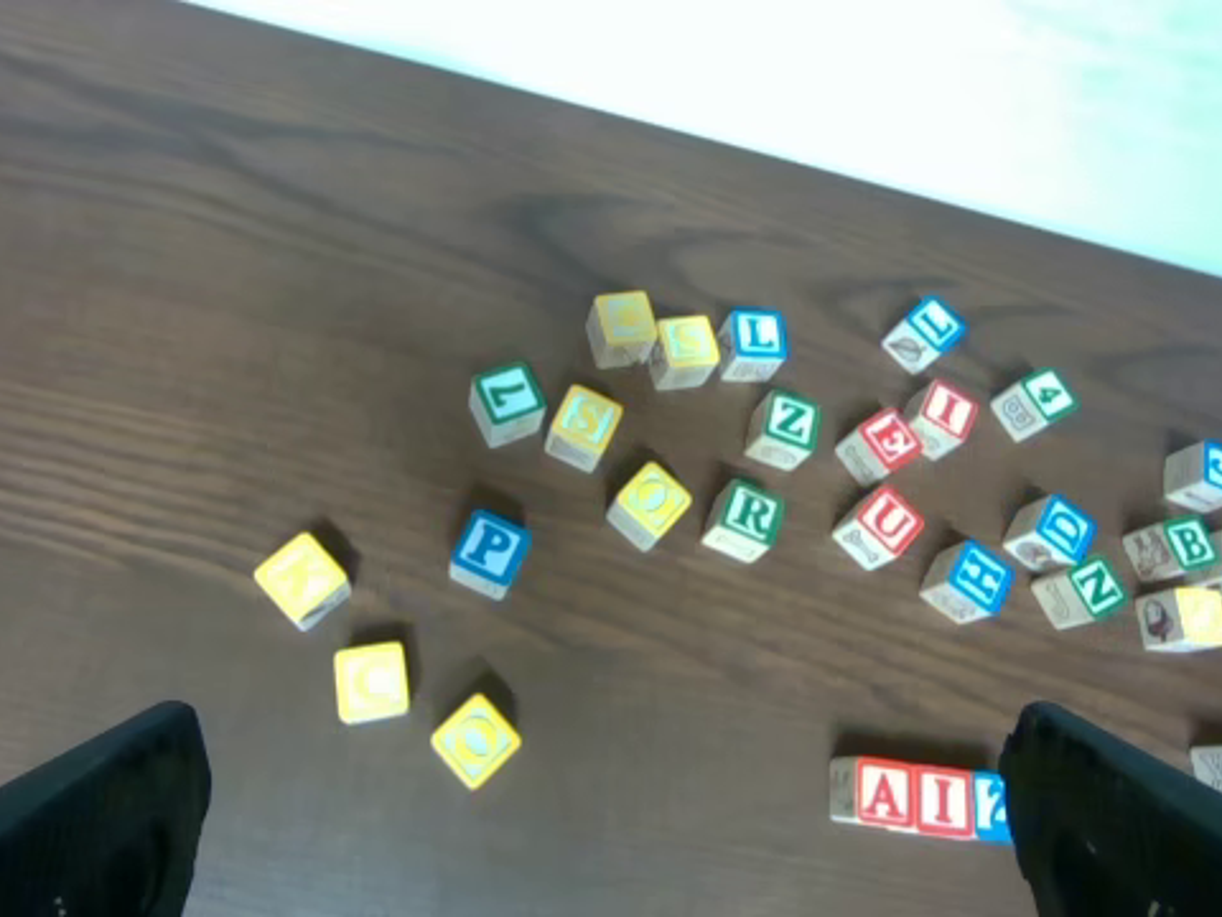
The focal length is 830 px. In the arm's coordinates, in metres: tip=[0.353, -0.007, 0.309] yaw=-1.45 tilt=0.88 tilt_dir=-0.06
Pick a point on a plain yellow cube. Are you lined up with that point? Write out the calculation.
Plain yellow cube: pixel (477, 739)
Going straight down, the gripper lands at: (453, 795)
Gap right in the picture: about 0.007 m
Gap up in the picture: about 0.022 m
Picture right, in the arm's axes = (cos(yaw), sin(yaw)) = (cos(-1.45), sin(-1.45)) = (0.121, -0.993)
Picture up, in the arm's axes = (-sin(yaw), cos(yaw)) = (0.993, 0.121)
Move = gap right * picture right + gap up * picture up = 0.007 * (0.121, -0.993) + 0.022 * (0.993, 0.121) = (0.023, -0.004) m
Goal = tip + move = (0.353, -0.007) + (0.023, -0.004) = (0.376, -0.011) m
Distance to move = sqrt(0.023^2 + (-0.004)^2) = 0.023 m
Lined up (within 0.02 m)? 0.023 >= 0.02, so no
